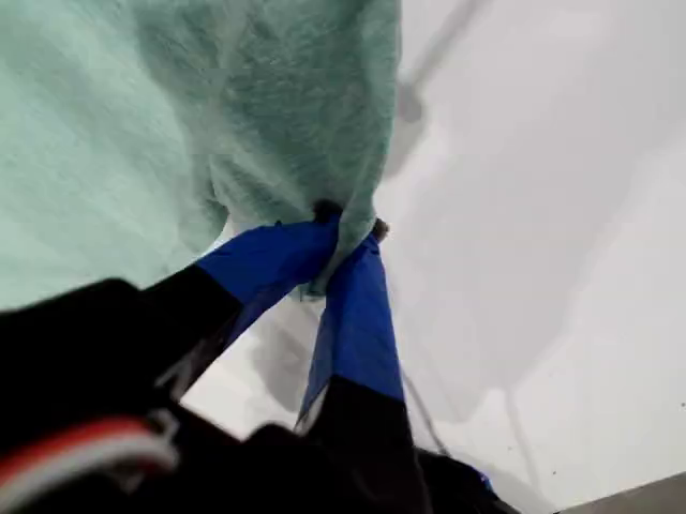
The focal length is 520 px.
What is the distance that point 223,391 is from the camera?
13.90 inches

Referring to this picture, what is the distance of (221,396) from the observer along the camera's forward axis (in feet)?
1.172

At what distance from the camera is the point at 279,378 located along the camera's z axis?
332mm

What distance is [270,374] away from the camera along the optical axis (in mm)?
331

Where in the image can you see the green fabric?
(344, 241)
